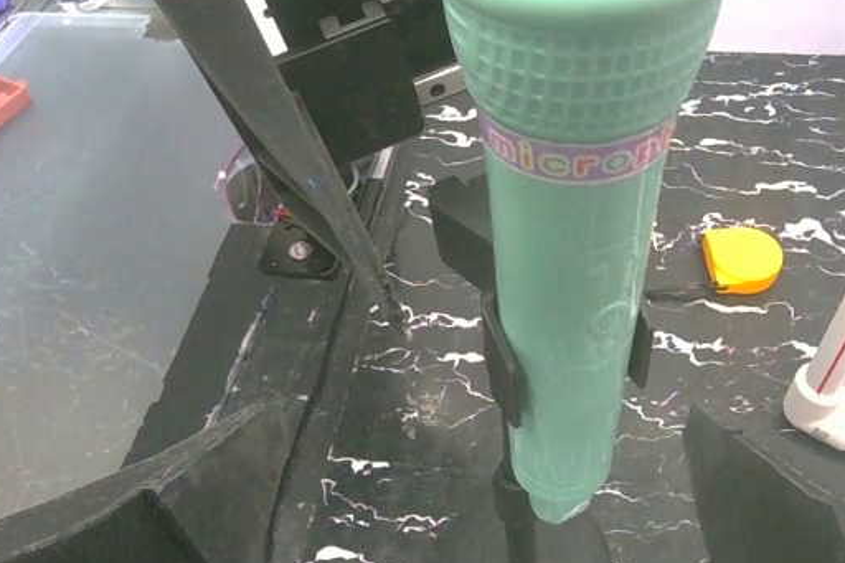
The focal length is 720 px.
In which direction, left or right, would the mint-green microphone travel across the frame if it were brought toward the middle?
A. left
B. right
A.
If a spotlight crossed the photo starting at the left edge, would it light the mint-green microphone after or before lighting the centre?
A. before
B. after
B.
